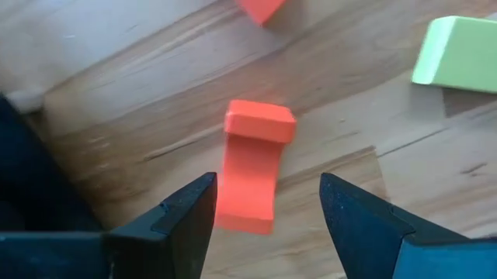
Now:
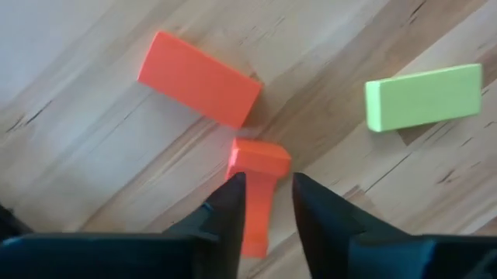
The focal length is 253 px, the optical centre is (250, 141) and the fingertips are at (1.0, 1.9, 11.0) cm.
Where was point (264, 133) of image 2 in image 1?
[290, 46]
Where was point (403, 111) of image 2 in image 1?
[467, 65]
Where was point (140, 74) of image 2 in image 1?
out of view
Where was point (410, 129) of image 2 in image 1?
[461, 96]
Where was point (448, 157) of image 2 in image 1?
[486, 147]
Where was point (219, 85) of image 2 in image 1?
out of view
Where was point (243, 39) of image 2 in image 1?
out of view
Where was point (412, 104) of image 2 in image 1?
[482, 60]
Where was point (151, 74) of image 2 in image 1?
out of view
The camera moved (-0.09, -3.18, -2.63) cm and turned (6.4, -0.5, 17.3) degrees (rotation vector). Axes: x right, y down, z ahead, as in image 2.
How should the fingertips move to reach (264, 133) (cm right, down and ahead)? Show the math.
Same point in image 1: (290, 46)
Lens distortion: small
With the camera's turn undone = (290, 46) rotated by (-6.4, 0.5, -17.3) degrees = (266, 69)
Shift in y = 69 - 133 = -64 px
Pixels from centre = 69 - 141 = -72 px
Depth = (focal length × move down - pixels from centre × move ahead) / shift = (253 × (-3.18) - (-72) × (-2.63)) / (-64) = (-804.54 - 189.36) / (-64) = -993.9 / (-64) = 15.5 cm
Right of the camera = (x - centre x) × depth / focal length = (264 - 250) × 15.5 / 253 = 0.9 cm
Down from the camera = (y - centre y) × depth / focal length = (133 - 141) × 15.5 / 253 = -0.5 cm
Offset = (right, down, depth) - fingertips = (0.9, -0.5, 15.5) - (1.0, 1.9, 11.0) = (-0.1, -2.4, 4.5) cm
Is that point where the fingertips would close? no
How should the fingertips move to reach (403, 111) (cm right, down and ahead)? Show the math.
Same point in image 1: (467, 65)
Lens distortion: small
With the camera's turn undone = (467, 65) rotated by (-6.4, 0.5, -17.3) degrees = (435, 35)
Shift in y = 35 - 111 = -76 px
Pixels from centre = 35 - 141 = -106 px
Depth = (focal length × move down - pixels from centre × move ahead) / shift = (253 × (-3.18) - (-106) × (-2.63)) / (-76) = (-804.54 - 278.78) / (-76) = -1083.32 / (-76) = 14.3 cm
Right of the camera ≈ 8.8 cm
Down from the camera ≈ -1.8 cm
Offset = (right, down, depth) - fingertips = (8.8, -1.8, 14.3) - (1.0, 1.9, 11.0) = (7.8, -3.7, 3.3) cm
Is that point where the fingertips would close? no
